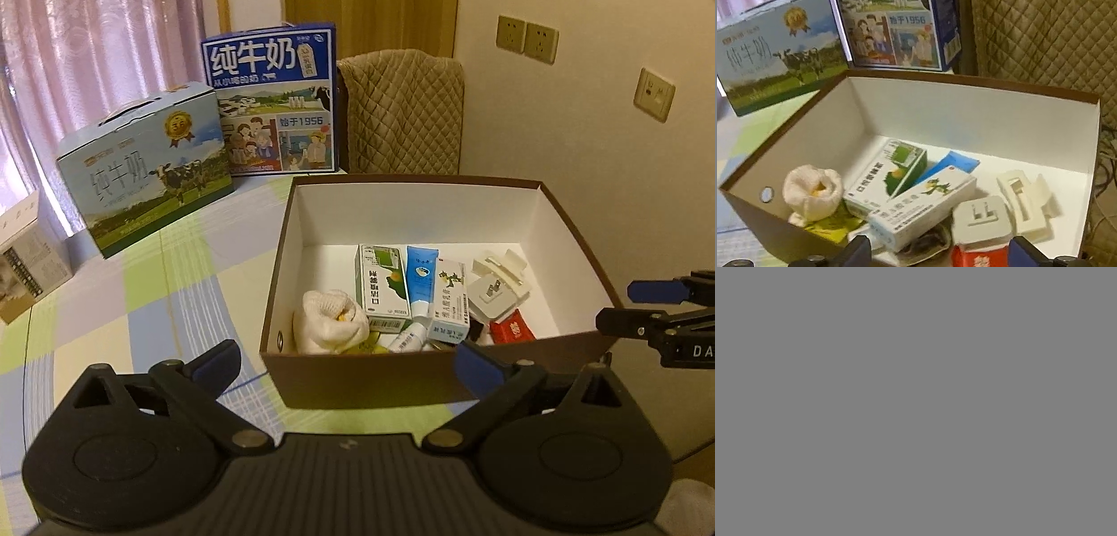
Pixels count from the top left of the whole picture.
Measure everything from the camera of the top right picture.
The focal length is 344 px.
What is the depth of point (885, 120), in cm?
49.5
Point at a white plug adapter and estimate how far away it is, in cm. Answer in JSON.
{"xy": [980, 220], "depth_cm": 34.2}
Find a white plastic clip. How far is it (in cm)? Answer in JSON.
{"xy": [1025, 199], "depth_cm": 35.7}
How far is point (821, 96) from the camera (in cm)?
42.9
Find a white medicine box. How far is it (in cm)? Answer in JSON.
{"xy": [922, 210], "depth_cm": 33.2}
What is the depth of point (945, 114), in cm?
43.7
